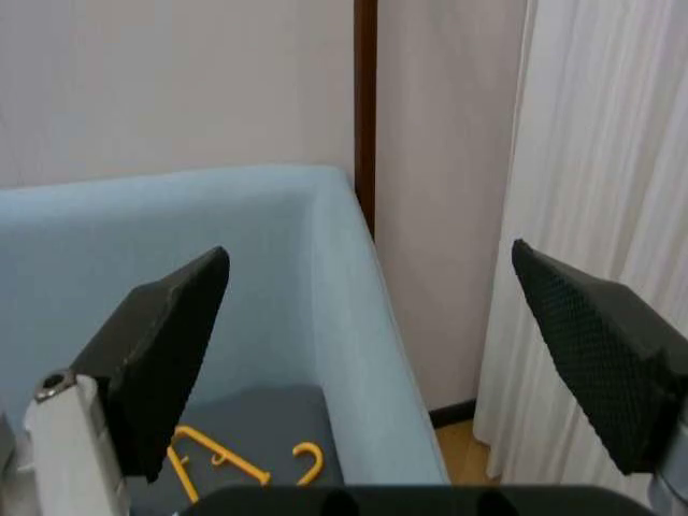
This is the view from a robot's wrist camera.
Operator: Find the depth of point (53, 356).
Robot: Depth: 66.9 centimeters.
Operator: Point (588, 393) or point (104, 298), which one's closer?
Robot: Point (588, 393) is closer.
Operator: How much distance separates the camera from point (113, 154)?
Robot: Maybe 71.1 centimeters.
